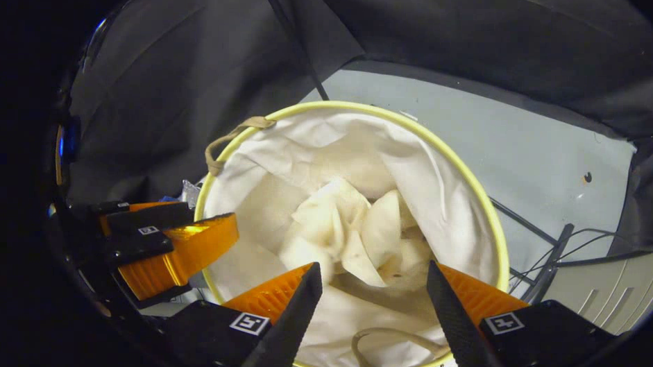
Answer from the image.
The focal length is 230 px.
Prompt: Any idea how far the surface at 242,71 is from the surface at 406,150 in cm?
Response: Roughly 74.1 cm

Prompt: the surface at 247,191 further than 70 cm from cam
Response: No

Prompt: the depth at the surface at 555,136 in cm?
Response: Roughly 45.8 cm

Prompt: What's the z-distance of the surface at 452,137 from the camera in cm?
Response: Roughly 63.2 cm

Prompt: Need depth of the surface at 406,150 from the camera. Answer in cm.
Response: Roughly 21.2 cm

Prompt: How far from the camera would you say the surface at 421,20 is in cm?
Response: Roughly 53.6 cm

